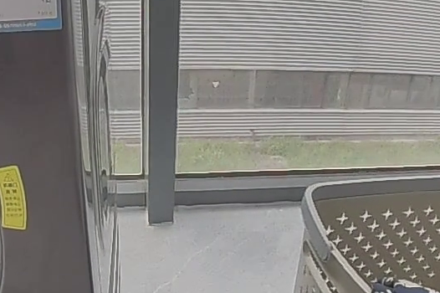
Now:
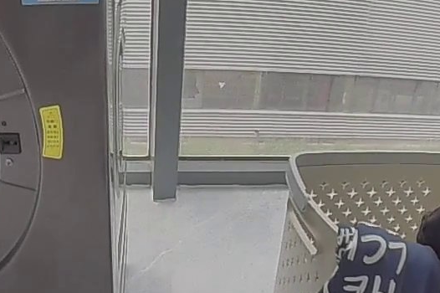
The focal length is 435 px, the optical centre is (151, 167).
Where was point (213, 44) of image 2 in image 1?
[206, 43]
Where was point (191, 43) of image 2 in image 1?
[184, 44]
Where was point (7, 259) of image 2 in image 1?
out of view
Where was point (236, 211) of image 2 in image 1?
[239, 234]
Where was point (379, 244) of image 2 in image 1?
out of view
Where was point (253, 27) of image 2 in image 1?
[253, 33]
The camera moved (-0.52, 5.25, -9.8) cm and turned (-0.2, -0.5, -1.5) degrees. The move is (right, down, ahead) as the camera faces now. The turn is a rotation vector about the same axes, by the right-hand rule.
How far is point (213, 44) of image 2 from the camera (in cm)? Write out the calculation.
In image 1: (206, 43)
Lens distortion: small
Corrected for the turn = (206, 43) rotated by (0.2, 0.5, 1.5) degrees = (213, 43)
Disparity in y = 43 - 44 = -1 px, too small to triangulate
Estimated depth ~ 118.9 cm
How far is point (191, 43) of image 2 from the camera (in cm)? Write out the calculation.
In image 1: (184, 44)
Lens distortion: small
Corrected for the turn = (184, 44) rotated by (0.2, 0.5, 1.5) degrees = (191, 43)
Disparity in x = 191 - 191 = 0 px, too small to triangulate
Estimated depth ~ 118.4 cm
